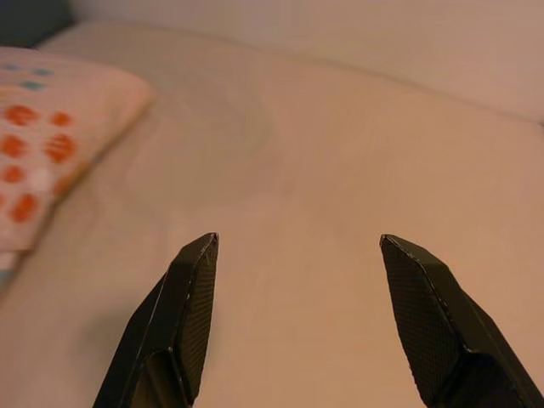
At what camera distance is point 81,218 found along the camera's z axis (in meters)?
0.46

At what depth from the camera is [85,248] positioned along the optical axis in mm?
431

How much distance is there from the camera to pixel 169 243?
1.470ft

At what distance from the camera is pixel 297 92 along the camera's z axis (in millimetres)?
758

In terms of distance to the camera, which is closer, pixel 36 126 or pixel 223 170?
pixel 36 126

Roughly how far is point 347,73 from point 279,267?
577 millimetres

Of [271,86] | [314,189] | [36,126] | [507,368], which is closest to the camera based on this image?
[507,368]

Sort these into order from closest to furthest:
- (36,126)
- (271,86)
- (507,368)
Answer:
(507,368) → (36,126) → (271,86)

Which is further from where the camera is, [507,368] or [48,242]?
[48,242]

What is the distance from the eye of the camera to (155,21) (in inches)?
33.21

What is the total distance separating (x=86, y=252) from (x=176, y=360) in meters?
0.42

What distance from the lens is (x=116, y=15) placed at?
84.7 cm

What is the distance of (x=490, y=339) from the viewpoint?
0.226 feet

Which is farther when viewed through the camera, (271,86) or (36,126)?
(271,86)

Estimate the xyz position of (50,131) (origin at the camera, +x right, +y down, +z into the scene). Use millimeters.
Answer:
(-273, -86, 427)

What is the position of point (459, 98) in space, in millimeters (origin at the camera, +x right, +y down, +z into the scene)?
(445, -246, 829)

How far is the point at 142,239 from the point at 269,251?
0.16m

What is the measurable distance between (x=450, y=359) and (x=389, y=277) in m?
0.04

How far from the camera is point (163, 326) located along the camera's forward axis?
0.236 feet

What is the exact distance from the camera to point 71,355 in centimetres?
34.2

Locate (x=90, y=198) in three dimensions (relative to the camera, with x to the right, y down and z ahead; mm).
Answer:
(-255, -4, 486)

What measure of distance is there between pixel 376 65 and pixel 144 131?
1.814 feet
